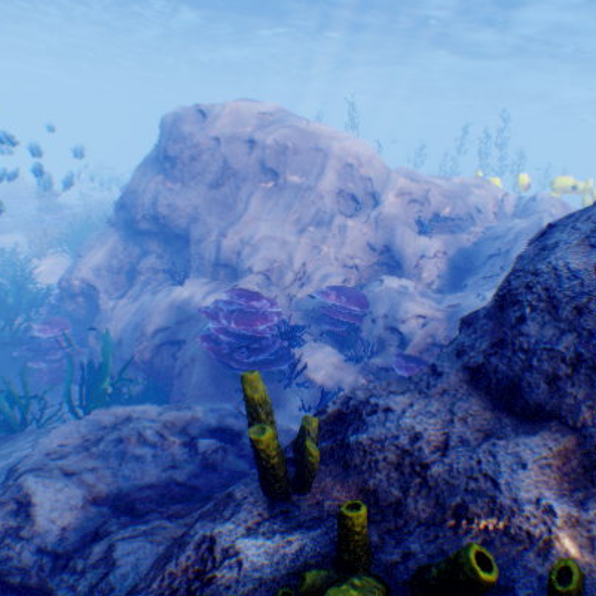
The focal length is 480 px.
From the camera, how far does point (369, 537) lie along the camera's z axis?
2.09 m

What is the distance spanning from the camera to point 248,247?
973 cm

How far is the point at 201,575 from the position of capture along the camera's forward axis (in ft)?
7.18

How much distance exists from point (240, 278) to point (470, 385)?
717 cm

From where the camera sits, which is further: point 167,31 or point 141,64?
point 141,64

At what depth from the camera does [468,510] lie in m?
2.25

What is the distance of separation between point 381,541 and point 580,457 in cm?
101

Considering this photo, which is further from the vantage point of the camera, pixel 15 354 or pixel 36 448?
pixel 15 354

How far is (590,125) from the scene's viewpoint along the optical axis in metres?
58.4

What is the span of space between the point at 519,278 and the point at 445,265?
7.18m

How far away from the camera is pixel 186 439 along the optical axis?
15.0 feet

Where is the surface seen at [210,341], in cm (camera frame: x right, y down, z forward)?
(-132, 63, 735)

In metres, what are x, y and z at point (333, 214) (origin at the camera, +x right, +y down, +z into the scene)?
(0.76, -1.76, 9.81)

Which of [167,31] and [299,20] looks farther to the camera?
[167,31]

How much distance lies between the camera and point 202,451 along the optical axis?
177 inches

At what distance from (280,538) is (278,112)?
10415mm

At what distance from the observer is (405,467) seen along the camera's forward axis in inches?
98.7

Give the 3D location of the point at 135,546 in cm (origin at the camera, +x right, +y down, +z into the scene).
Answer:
(-102, 157, 318)

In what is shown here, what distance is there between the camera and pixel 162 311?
9.28 meters

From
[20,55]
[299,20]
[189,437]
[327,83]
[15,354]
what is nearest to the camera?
[189,437]

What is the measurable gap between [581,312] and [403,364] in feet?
15.0

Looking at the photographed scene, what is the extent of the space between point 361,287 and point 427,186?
3.84 m

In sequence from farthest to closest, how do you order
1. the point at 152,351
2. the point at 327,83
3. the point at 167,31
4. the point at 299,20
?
the point at 327,83, the point at 167,31, the point at 299,20, the point at 152,351
